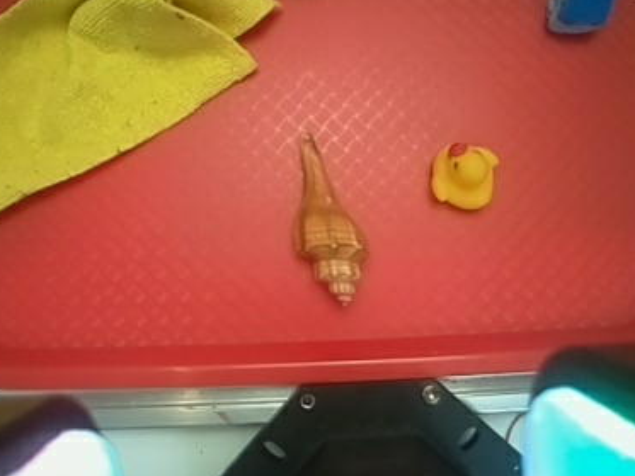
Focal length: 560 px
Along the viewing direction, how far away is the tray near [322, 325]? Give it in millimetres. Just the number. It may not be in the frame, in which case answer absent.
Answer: 283
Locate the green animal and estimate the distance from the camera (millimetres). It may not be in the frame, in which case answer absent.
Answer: absent
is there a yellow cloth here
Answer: yes
